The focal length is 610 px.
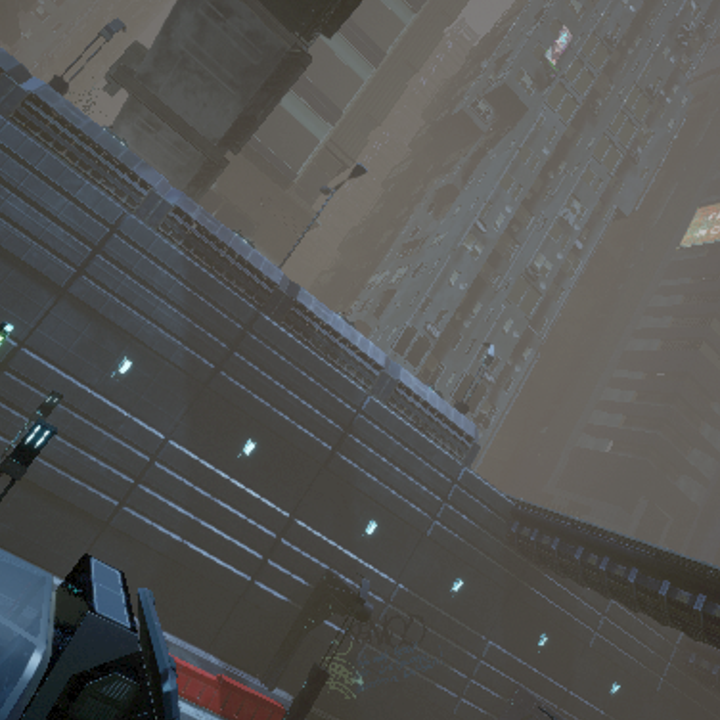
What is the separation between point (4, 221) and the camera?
20.5 metres

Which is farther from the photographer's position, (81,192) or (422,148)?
(422,148)

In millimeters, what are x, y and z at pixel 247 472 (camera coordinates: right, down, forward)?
(-4462, 4430, 24457)

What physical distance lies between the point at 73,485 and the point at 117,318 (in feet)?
19.9

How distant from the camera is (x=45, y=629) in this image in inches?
249

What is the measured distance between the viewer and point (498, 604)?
29.8 meters

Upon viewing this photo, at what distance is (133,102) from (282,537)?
20168 mm

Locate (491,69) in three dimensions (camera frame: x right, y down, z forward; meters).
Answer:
(11.88, -26.36, 55.01)

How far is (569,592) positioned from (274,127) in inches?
1339

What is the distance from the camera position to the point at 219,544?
23830mm

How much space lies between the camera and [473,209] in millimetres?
45680

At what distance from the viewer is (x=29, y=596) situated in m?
7.92

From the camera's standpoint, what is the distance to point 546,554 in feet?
89.0

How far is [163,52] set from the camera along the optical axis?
79.6 ft

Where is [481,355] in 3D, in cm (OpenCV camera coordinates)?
(914, -41, 4622)

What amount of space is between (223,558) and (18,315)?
11.6m

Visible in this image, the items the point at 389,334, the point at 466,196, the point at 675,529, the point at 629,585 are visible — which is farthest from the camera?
the point at 675,529

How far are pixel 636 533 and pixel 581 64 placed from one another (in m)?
40.1

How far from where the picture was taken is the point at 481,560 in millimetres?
29107

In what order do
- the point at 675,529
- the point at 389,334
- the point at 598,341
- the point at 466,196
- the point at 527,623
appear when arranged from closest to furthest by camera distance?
the point at 527,623 → the point at 389,334 → the point at 466,196 → the point at 675,529 → the point at 598,341

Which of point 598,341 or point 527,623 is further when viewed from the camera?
point 598,341

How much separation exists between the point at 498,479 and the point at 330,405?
4171 centimetres

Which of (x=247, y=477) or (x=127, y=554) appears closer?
(x=127, y=554)
